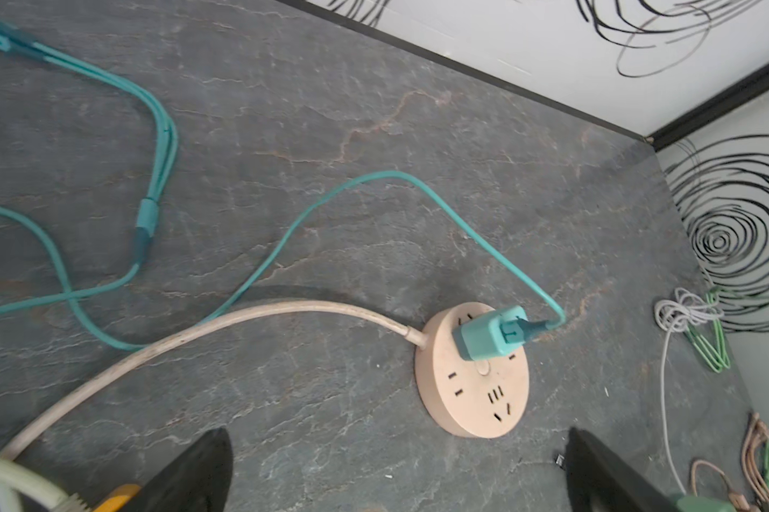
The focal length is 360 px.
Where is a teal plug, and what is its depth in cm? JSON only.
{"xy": [497, 333], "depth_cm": 25.8}
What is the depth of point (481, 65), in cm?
52.9
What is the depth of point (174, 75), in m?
0.29
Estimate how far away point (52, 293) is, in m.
0.21
